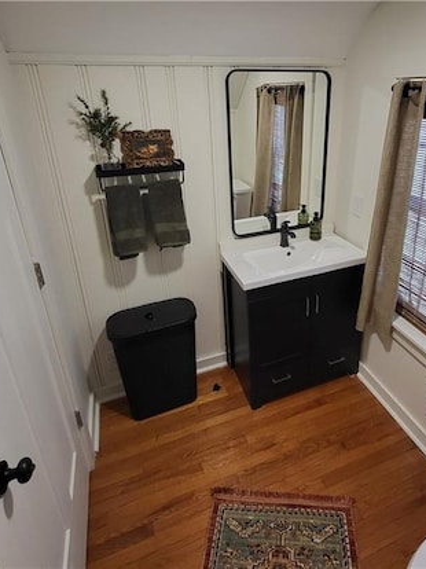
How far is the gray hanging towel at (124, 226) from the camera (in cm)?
177.3
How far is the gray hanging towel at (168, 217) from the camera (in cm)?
183.9
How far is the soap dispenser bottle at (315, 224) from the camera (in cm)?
226.6
